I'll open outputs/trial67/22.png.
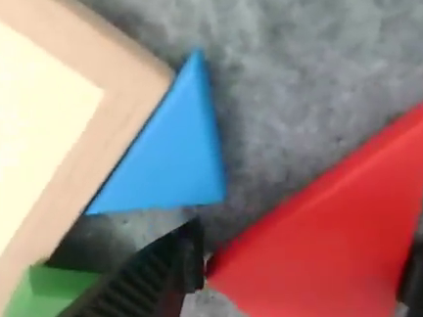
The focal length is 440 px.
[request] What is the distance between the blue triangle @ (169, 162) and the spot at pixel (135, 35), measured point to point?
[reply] 2.9 cm
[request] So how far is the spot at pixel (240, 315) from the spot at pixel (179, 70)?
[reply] 7.5 cm
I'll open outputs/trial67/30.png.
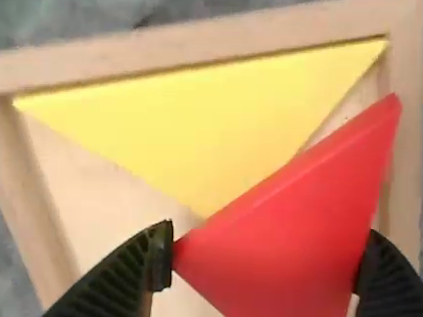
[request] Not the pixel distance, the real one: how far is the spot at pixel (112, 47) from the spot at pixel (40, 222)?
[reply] 5.9 cm
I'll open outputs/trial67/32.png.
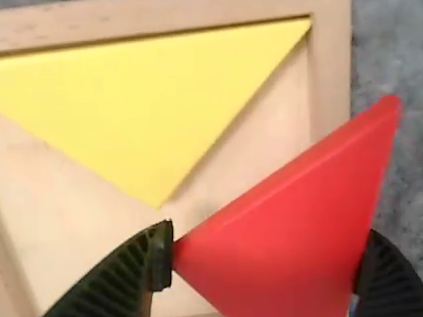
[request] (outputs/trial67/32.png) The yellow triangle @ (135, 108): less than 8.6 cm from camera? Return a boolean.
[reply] false
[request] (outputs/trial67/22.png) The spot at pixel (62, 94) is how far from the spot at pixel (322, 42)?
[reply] 5.7 cm
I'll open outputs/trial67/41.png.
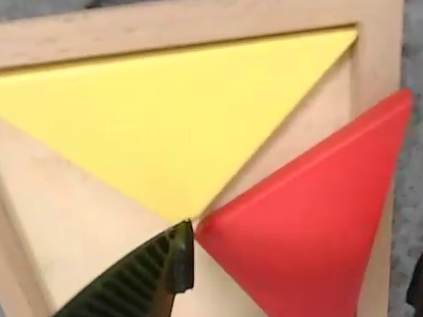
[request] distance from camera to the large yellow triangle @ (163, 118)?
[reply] 11.9 cm
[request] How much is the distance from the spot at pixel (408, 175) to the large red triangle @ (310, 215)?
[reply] 3.8 cm
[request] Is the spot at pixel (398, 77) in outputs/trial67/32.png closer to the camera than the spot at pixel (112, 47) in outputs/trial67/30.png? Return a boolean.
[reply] false
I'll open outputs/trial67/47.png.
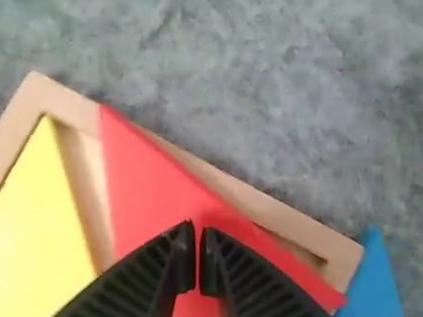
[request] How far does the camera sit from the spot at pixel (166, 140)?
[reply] 14.5 cm
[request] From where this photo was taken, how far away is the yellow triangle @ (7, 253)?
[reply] 13.7 cm
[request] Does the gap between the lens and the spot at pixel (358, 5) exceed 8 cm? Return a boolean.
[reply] true
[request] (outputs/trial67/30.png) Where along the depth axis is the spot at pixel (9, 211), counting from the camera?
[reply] 13.2 cm
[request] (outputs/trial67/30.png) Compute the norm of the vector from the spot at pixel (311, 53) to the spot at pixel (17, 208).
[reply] 9.6 cm
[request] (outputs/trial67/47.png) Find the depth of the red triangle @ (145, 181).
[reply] 13.9 cm
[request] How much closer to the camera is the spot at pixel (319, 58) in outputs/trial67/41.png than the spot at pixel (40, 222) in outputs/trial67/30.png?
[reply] 2.4 cm
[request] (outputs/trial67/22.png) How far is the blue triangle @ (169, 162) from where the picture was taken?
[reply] 10.4 cm
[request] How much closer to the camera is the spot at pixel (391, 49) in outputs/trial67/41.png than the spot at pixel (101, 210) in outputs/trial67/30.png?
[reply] 3.0 cm
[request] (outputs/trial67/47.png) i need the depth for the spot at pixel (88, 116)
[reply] 14.0 cm
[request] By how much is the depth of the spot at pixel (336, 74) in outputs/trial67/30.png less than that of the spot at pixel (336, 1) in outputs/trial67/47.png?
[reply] 3.5 cm
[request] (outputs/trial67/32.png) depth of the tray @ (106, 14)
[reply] 11.8 cm
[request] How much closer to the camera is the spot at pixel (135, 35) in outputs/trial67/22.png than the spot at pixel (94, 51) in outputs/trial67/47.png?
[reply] 5.4 cm
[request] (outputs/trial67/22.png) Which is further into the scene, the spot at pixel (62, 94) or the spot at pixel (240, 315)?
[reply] the spot at pixel (240, 315)
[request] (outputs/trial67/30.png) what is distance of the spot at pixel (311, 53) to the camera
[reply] 12.1 cm
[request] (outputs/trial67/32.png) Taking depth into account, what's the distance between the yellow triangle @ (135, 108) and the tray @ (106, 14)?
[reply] 2.7 cm
